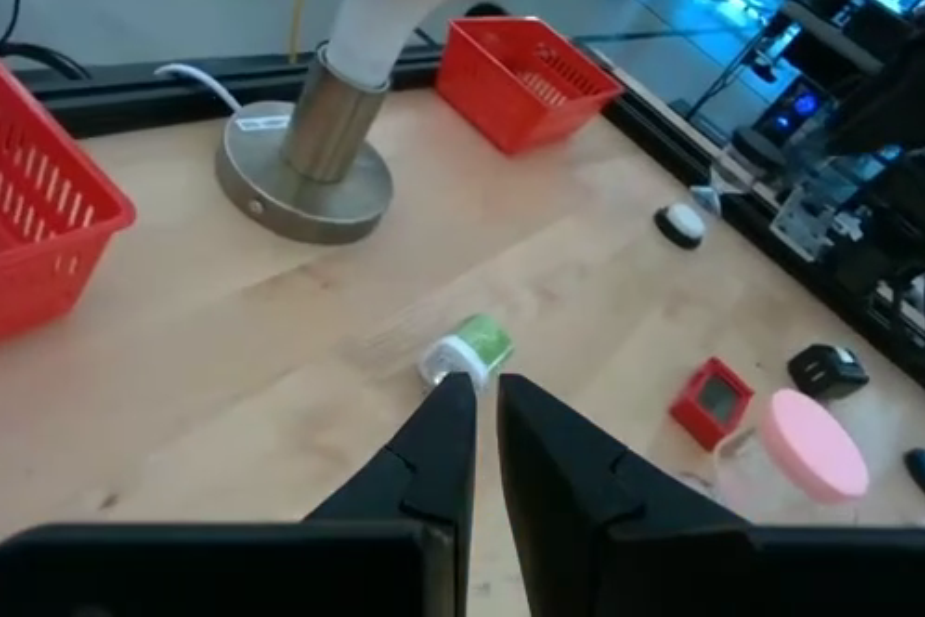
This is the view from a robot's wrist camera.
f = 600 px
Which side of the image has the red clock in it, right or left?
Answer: Right.
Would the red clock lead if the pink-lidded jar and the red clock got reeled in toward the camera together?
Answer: No.
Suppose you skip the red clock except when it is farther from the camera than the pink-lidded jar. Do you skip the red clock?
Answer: No.
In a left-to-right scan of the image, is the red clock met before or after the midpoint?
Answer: After.
